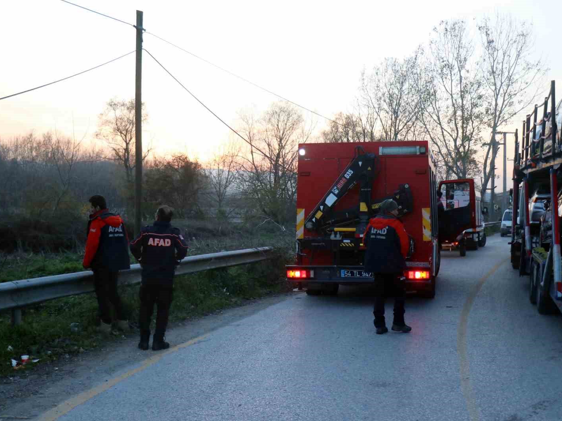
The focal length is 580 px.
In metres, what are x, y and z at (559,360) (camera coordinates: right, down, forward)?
(3.09, 1.67, 6.40)

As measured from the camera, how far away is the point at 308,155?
36.2 feet

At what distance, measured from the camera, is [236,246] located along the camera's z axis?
15205 millimetres

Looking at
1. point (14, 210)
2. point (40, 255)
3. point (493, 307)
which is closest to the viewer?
point (493, 307)

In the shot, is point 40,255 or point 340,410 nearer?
point 340,410

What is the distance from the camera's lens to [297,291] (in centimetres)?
1270

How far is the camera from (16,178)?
138ft

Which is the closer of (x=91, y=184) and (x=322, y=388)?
(x=322, y=388)

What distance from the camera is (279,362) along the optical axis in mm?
6416

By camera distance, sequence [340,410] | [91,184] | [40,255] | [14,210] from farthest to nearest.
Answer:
[91,184], [14,210], [40,255], [340,410]

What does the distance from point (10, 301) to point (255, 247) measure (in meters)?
7.78

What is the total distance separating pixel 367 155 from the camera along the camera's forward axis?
34.3 ft

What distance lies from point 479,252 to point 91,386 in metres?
22.1

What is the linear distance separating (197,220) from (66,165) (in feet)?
38.2

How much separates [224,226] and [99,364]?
31314mm

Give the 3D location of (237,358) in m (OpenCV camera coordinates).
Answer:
(-0.49, 1.68, 6.60)

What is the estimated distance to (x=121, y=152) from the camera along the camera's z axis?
55556 mm

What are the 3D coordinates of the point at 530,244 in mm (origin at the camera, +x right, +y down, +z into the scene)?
(5208, 705, 12018)

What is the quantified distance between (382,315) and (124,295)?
382 cm

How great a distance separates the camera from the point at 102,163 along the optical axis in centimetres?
6251

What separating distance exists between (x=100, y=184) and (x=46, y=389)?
177 feet

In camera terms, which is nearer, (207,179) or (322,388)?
(322,388)

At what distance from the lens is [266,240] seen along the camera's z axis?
1640 cm
